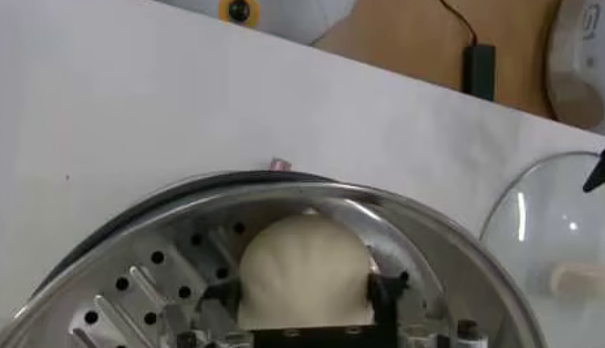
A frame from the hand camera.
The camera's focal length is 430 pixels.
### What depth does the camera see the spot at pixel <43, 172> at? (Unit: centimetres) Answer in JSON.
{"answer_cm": 33.7}

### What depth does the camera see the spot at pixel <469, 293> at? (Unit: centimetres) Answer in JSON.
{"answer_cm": 25.3}

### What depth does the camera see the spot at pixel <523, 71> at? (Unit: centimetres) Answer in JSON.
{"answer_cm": 141.3}

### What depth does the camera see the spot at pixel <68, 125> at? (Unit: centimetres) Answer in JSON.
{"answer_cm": 34.0}

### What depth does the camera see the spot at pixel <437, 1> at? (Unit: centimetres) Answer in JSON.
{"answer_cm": 128.7}

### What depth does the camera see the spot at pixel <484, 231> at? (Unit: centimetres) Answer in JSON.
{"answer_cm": 46.6}

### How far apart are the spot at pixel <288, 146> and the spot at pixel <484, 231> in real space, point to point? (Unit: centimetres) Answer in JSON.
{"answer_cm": 23.6}

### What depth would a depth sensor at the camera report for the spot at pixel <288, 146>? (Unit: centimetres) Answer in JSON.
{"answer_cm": 39.8}

